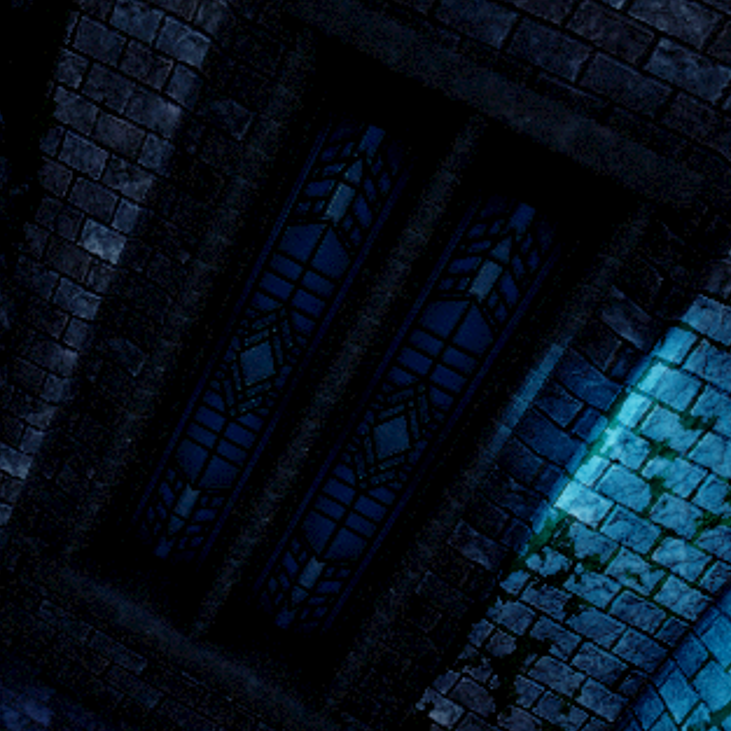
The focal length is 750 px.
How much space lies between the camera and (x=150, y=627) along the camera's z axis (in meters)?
4.61

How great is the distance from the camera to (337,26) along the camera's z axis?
14.0 feet

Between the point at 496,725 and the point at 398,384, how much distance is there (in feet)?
7.09

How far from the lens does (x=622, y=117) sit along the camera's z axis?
172 inches

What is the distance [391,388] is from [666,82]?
2.11 metres

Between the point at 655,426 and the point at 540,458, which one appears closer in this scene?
the point at 655,426

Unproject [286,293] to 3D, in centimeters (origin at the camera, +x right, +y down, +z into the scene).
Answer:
(-54, -43, 488)

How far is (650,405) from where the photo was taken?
4177mm

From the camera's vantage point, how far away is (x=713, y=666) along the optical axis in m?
4.07

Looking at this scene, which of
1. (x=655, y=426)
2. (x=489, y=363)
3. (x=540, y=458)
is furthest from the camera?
(x=489, y=363)

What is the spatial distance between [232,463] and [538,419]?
1.97m

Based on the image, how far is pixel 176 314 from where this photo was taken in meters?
4.44

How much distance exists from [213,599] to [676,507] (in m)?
2.72

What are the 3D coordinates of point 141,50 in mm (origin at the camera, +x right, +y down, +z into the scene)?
(-1235, -1653, 4175)

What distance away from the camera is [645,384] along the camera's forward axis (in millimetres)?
4191

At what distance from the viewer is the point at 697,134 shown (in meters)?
4.35

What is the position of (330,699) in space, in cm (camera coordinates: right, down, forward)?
(-23, 217, 459)

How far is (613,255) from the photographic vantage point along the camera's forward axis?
4292 mm

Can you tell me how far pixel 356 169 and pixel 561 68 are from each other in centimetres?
119

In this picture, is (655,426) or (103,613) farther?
(103,613)

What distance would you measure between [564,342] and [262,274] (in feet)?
6.11

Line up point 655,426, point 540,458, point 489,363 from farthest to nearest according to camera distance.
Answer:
1. point 489,363
2. point 540,458
3. point 655,426

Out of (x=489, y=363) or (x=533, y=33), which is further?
(x=489, y=363)
